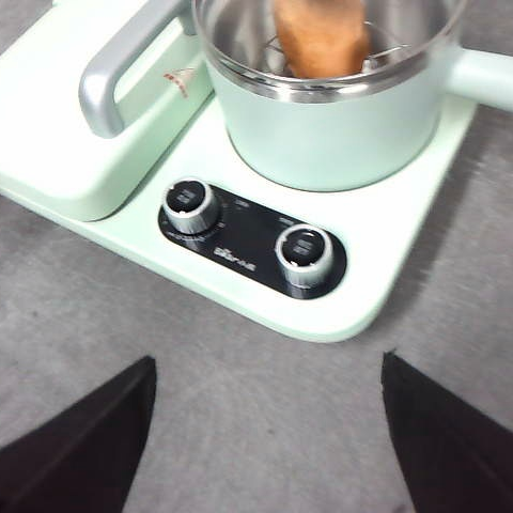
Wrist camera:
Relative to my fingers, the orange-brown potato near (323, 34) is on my right.
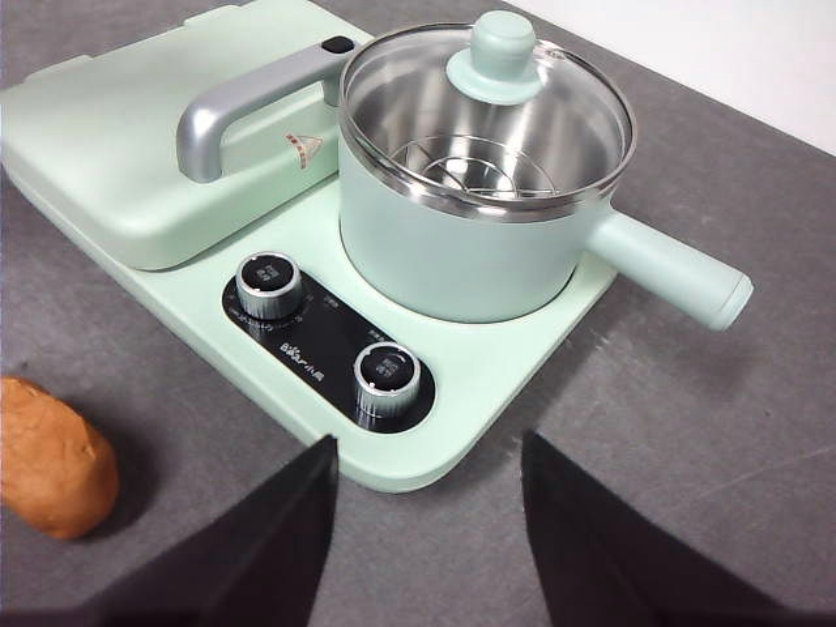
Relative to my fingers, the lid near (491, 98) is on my right.
